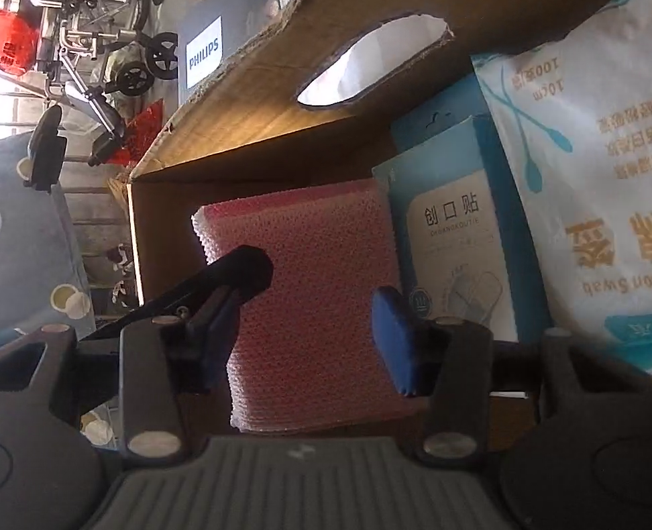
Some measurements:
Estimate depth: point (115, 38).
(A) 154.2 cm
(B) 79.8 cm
A
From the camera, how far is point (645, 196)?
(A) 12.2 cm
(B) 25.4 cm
A
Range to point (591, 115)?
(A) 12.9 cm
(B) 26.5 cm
A
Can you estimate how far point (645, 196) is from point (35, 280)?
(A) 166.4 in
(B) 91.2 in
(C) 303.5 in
B
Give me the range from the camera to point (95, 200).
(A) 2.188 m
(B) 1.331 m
A
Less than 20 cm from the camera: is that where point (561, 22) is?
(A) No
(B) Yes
B
